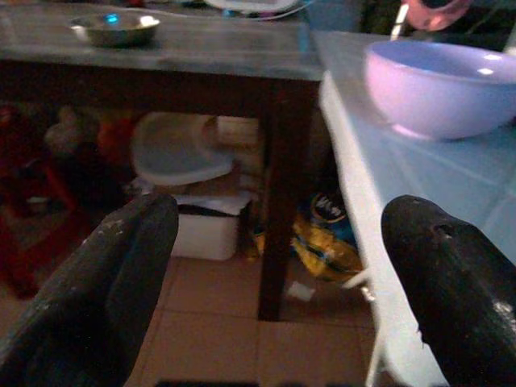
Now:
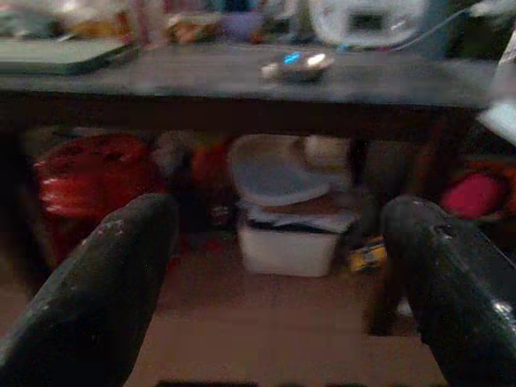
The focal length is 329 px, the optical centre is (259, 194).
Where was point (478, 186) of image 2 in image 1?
hidden
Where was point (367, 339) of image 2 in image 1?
[259, 324]
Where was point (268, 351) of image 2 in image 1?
[153, 334]
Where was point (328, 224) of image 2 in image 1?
[222, 206]
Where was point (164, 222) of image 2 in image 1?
on the gripper
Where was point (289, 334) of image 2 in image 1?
[180, 318]
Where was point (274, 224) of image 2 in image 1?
hidden
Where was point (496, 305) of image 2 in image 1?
on the gripper
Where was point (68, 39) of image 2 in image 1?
out of view
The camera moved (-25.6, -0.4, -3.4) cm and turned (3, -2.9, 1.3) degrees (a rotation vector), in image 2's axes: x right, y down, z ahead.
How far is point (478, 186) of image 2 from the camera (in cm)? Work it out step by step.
Match in image 1: hidden, so can't triangulate
Estimated depth ≈ 93.6 cm
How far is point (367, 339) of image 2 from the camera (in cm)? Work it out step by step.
Match in image 1: (259, 324)
Lens distortion: small
Without the rotation = (259, 324) rotated by (-3, 2.9, -1.3) degrees = (279, 344)
Parallax in x = 279 − 367 = -88 px
Pixels from centre = 279 − 259 = 20 px
Depth = (focal length × move right − pixels from centre × move ahead) ÷ parallax = (329 × (-25.6) − 20 × (-3.4)) ÷ (-88) = (-8422.4 − (-68)) ÷ (-88) = -8354.4 ÷ (-88) = 94.9 cm
